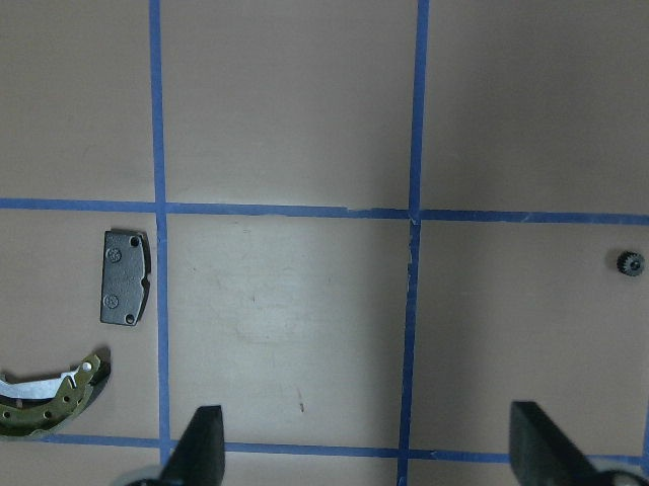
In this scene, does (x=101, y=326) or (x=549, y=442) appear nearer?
(x=549, y=442)

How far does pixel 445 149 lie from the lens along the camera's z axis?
43.2 cm

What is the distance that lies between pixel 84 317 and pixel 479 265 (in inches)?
15.24

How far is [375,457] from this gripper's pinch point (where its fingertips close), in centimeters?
35.2

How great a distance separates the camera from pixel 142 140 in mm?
439

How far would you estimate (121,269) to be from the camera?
446mm

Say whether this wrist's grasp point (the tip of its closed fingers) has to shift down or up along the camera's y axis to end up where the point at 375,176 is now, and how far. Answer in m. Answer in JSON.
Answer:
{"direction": "up", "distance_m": 0.121}

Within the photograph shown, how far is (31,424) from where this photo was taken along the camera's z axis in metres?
0.457

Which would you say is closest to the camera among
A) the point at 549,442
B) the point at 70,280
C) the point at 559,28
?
the point at 549,442

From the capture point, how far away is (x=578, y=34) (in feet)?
1.362

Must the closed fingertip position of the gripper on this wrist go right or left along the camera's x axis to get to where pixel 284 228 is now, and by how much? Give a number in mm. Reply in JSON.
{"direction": "left", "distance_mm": 53}

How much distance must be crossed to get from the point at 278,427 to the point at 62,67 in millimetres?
401

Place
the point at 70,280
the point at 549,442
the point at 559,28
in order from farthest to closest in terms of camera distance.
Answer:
the point at 70,280 > the point at 559,28 > the point at 549,442

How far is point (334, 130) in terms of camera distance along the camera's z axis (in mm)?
433

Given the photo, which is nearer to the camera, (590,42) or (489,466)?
(590,42)

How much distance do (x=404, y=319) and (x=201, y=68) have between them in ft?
0.989

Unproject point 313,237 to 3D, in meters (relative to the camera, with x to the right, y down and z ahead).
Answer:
(-0.013, -0.007, 0.446)

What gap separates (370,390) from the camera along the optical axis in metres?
0.465

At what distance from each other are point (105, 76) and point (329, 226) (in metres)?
0.248

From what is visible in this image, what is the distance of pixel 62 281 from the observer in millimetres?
460

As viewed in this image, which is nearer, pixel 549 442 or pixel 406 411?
pixel 549 442

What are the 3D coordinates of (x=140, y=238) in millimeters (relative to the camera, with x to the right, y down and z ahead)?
(-176, -6, 443)

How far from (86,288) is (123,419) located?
139mm

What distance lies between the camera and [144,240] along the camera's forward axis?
45.1cm

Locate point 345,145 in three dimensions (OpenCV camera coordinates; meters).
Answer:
(0.017, -0.092, 0.434)

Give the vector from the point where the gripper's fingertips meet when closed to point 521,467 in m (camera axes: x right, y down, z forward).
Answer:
(0.044, 0.008, -0.023)

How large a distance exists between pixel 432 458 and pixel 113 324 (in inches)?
13.58
